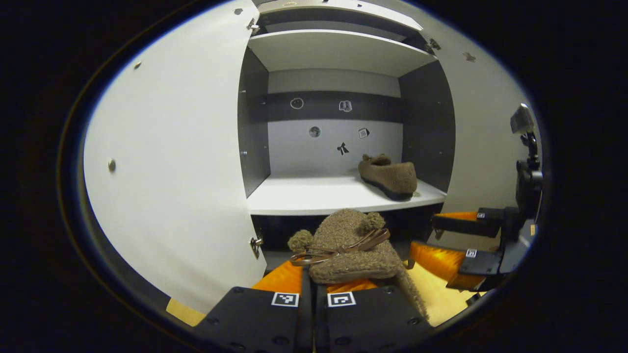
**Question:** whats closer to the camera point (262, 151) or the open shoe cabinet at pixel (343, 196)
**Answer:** the open shoe cabinet at pixel (343, 196)

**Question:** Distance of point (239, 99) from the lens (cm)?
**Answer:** around 26.3cm

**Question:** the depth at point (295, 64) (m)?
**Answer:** around 0.399m

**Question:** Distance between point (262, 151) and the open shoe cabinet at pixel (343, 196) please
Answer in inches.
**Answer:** around 11.3in

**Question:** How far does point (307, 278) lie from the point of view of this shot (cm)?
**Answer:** around 9.0cm

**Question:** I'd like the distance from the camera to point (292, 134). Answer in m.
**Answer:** around 0.512m

